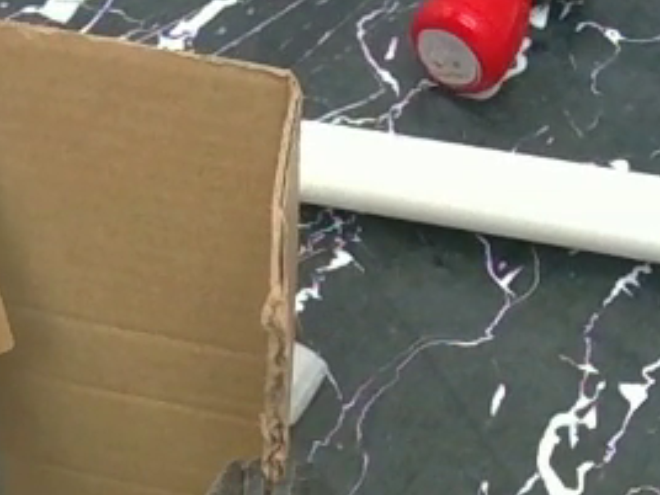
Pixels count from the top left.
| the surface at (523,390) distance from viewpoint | 310 millimetres |
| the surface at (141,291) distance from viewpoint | 177 millimetres |
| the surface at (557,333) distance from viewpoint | 320 millimetres |
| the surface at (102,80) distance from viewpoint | 164 millimetres |
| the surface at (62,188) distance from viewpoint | 170 millimetres |
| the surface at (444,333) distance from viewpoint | 322 millimetres |
